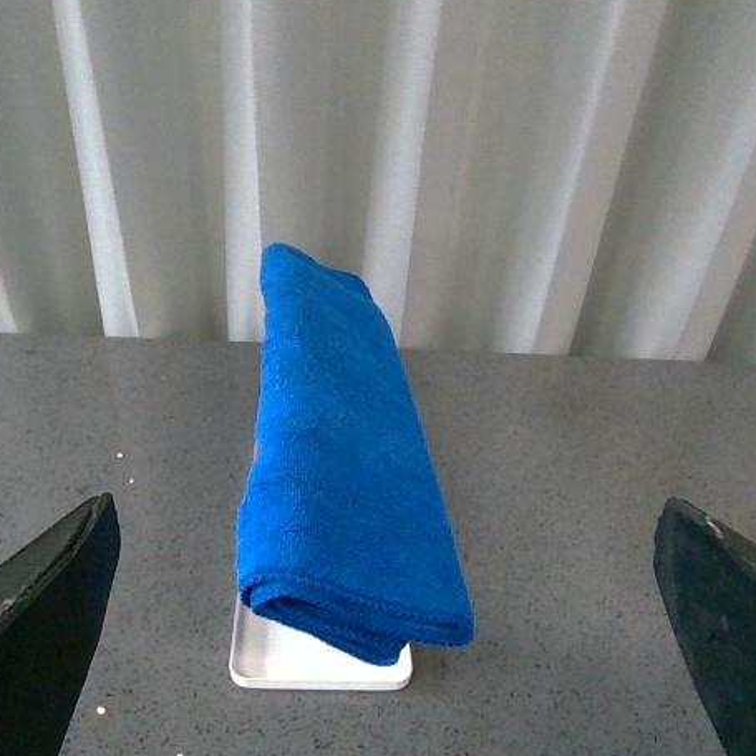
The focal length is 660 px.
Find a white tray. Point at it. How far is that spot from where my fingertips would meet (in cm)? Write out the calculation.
Where the fingertips would meet: pixel (377, 523), depth: about 10.2 cm
White tray: pixel (274, 655), depth: about 38.8 cm
Ahead = object depth - fingertip depth = 38.8 - 10.2 = 28.6 cm
Right of the fingertips: about -3.5 cm
Down from the fingertips: about 13.8 cm
Straight-line distance = sqrt(ahead^2 + right^2 + down^2) = sqrt(28.6^2 + (-3.5)^2 + 13.8^2) = 31.9 cm
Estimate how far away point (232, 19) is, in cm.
55.5
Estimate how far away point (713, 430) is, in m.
0.622
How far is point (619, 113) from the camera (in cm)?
60.0
